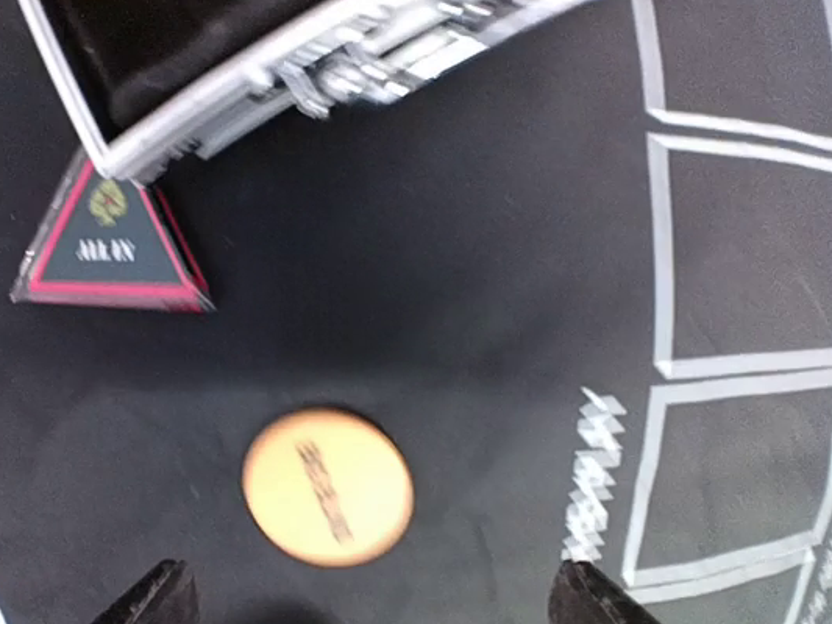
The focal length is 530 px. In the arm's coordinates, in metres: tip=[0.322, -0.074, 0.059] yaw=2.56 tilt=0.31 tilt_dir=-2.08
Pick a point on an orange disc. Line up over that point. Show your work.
Orange disc: at (327, 484)
Going straight down, the gripper lands at: (380, 474)
Offset right in the image: about -0.016 m
Offset up in the image: about -0.003 m
Image right, in the arm's axes = (cos(yaw), sin(yaw)) = (cos(2.56), sin(2.56)) = (-0.836, 0.549)
Image up, in the arm's axes = (-sin(yaw), cos(yaw)) = (-0.549, -0.836)
Move = offset right * image right + offset up * image up = -0.016 * (-0.836, 0.549) + (-0.003) * (-0.549, -0.836) = (0.015, -0.006) m
Target = tip + move = (0.322, -0.074) + (0.015, -0.006) = (0.337, -0.080) m
Distance to move = sqrt(0.015^2 + (-0.006)^2) = 0.016 m
Lined up to begin with (within 0.02 m)? 0.016 < 0.02, so yes
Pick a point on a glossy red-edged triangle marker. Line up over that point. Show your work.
Glossy red-edged triangle marker: at (108, 247)
Going straight down, the gripper lands at: (380, 474)
Offset right in the image: about -0.079 m
Offset up in the image: about 0.068 m
Image right, in the arm's axes = (cos(yaw), sin(yaw)) = (cos(2.56), sin(2.56)) = (-0.836, 0.549)
Image up, in the arm's axes = (-sin(yaw), cos(yaw)) = (-0.549, -0.836)
Move = offset right * image right + offset up * image up = -0.079 * (-0.836, 0.549) + 0.068 * (-0.549, -0.836) = (0.029, -0.100) m
Target = tip + move = (0.322, -0.074) + (0.029, -0.100) = (0.351, -0.174) m
Distance to move = sqrt(0.029^2 + (-0.100)^2) = 0.104 m
Lined up to begin with (within 0.02 m)? 0.104 >= 0.02, so no
